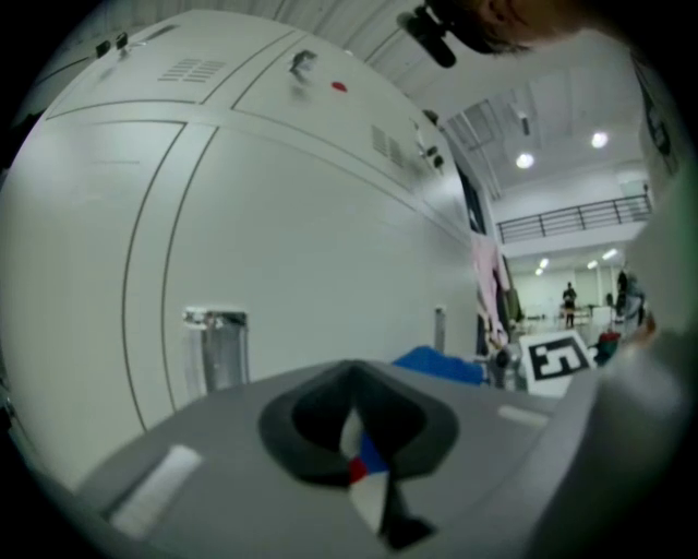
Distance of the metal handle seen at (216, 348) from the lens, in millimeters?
84 millimeters

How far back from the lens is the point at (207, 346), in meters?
0.081 meters

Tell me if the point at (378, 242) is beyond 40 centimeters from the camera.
no

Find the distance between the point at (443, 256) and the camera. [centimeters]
27.8 centimeters

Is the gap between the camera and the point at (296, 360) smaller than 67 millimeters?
no

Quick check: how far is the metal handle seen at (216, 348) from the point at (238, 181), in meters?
0.120 meters

